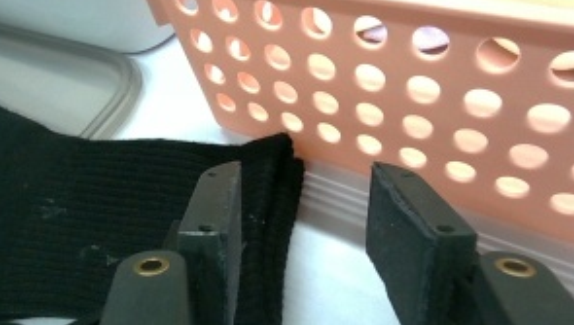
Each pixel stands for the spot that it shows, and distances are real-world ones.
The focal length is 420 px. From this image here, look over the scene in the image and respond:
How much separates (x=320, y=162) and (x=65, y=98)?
14.3 centimetres

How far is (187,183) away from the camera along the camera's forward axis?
0.516 feet

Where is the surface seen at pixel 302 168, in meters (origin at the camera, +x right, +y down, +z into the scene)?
(0.006, 0.002, 0.167)

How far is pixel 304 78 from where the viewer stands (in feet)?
0.44

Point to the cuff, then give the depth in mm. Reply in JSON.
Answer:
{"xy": [4, 218], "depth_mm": 161}

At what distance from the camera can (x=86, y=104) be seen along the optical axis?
0.21 meters

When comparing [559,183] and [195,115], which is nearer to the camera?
[559,183]

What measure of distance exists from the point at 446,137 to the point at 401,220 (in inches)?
2.10

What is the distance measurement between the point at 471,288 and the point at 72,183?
151 mm

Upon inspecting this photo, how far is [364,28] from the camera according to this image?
111 mm

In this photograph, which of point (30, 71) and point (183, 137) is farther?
point (30, 71)

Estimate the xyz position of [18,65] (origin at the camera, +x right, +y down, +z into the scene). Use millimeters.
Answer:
(-159, -58, 243)

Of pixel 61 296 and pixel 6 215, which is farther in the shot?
pixel 6 215

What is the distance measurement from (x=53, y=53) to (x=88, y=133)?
3.32 inches

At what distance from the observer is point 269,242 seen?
13.6cm

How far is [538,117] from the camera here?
0.343 feet

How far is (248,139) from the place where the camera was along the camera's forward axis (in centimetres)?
18.2

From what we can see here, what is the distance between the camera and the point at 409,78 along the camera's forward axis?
114 mm
